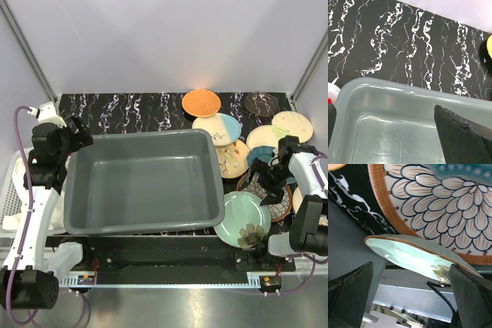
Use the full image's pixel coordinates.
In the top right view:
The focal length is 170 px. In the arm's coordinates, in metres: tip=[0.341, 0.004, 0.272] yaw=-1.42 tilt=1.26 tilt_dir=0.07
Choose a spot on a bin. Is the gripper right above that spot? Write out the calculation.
Bin: pixel (414, 95)
Going straight down, the gripper lands at: (359, 136)
Gap right in the picture ≈ 0.079 m
Gap up in the picture ≈ 0.061 m
Picture right, in the arm's axes = (cos(yaw), sin(yaw)) = (cos(-1.42), sin(-1.42)) = (0.150, -0.989)
Picture up, in the arm's axes = (-sin(yaw), cos(yaw)) = (0.989, 0.150)
Move = gap right · picture right + gap up · picture up = 0.079 · (0.150, -0.989) + 0.061 · (0.989, 0.150) = (0.072, -0.069) m
Target = tip + move = (0.341, 0.004) + (0.072, -0.069) = (0.413, -0.065) m
Distance to move = √(0.072² + (-0.069)²) = 0.100 m
Lined up (within 0.02 m)? 0.100 ≥ 0.02, so no
